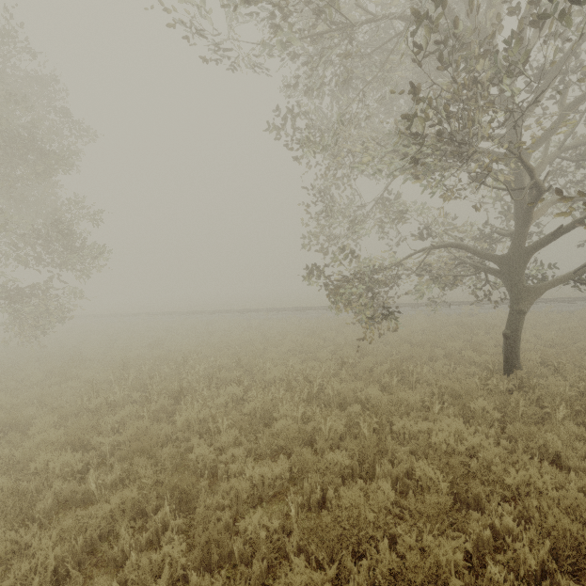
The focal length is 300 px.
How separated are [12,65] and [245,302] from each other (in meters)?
30.0

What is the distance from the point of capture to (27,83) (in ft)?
42.9

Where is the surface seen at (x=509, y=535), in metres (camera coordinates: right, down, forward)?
(2.78, 3.12, 3.86)

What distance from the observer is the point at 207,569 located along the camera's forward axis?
3.72m

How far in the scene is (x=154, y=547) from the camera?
13.6 feet

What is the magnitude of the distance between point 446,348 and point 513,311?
3.83m

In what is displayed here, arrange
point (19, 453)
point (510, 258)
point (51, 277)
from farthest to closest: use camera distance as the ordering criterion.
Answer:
point (51, 277)
point (510, 258)
point (19, 453)

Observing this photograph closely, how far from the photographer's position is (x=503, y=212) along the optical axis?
11643 mm

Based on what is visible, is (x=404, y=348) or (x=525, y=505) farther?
(x=404, y=348)

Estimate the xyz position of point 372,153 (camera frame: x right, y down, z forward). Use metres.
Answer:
(2.04, -3.59, 7.80)

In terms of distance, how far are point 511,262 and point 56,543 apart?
11035 mm

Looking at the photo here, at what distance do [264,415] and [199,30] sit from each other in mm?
8194

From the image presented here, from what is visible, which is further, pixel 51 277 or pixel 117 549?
pixel 51 277

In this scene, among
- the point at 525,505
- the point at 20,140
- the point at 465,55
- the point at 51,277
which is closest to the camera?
the point at 525,505

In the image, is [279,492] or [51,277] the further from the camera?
[51,277]

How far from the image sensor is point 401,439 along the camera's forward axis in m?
6.19

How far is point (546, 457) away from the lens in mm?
5331

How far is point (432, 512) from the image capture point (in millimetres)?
3838

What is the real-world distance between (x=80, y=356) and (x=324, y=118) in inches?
586

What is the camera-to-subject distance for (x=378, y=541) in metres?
3.94

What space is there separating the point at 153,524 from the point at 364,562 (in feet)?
9.35

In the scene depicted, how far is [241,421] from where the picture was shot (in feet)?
21.3
